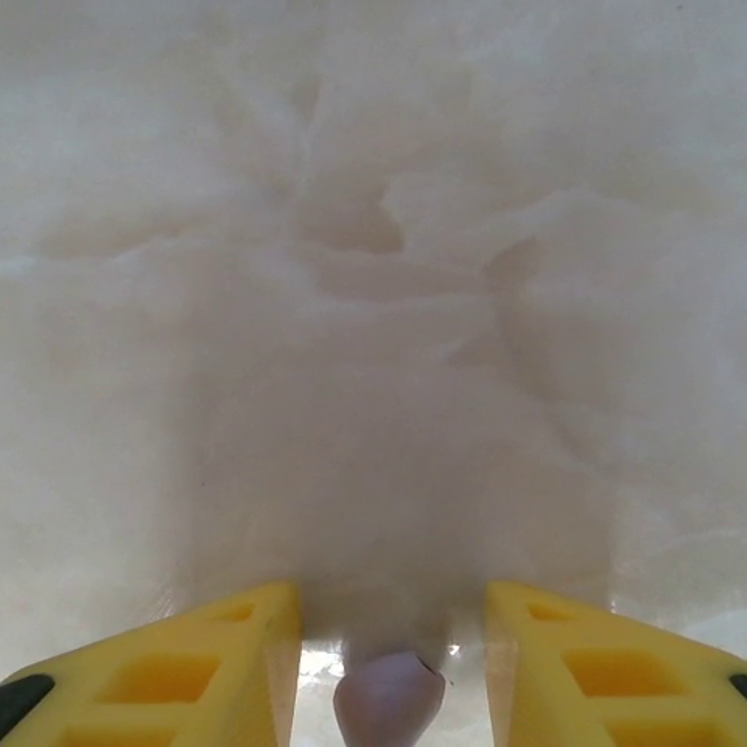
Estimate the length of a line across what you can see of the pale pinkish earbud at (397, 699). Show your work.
Physical size ≈ 1.5 cm
Opposite edges: (335, 699), (441, 699)
Apparent size = 441 - 335 = 106 px
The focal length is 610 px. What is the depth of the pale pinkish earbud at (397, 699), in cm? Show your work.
Distance from the camera = focal length × physical size / apparent size = 610 × 1.5 / 106 = 8.6 cm
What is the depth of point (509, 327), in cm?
8.5
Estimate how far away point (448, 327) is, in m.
0.09
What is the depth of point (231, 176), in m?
0.08
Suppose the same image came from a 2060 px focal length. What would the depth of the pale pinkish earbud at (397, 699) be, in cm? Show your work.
Distance from the camera = focal length × physical size / apparent size = 2060 × 1.5 / 106 = 29.2 cm
